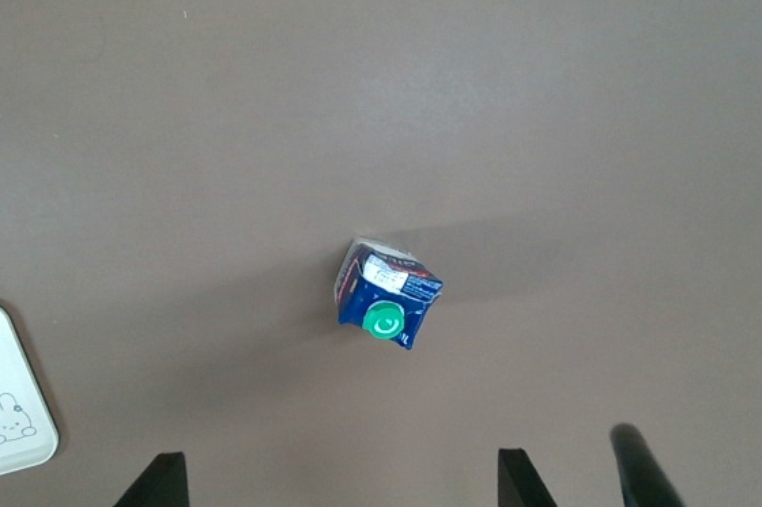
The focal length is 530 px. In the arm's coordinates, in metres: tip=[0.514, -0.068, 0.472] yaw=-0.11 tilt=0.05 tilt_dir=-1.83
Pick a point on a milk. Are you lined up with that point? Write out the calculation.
Milk: pixel (388, 298)
Where the gripper would land: (363, 282)
Error right in the picture ≈ 0.021 m
Error up in the picture ≈ -0.014 m
Picture right, in the arm's axes = (cos(yaw), sin(yaw)) = (cos(-0.11), sin(-0.11)) = (0.994, -0.110)
Picture up, in the arm's axes = (-sin(yaw), cos(yaw)) = (0.110, 0.994)
Move = error right × picture right + error up × picture up = 0.021 × (0.994, -0.110) + (-0.014) × (0.110, 0.994) = (0.019, -0.016) m
New position = tip + move = (0.514, -0.068) + (0.019, -0.016) = (0.533, -0.084) m
Distance to move = √(0.019² + (-0.016)²) = 0.025 m
Lined up (within 0.02 m)? 0.025 ≥ 0.02, so no
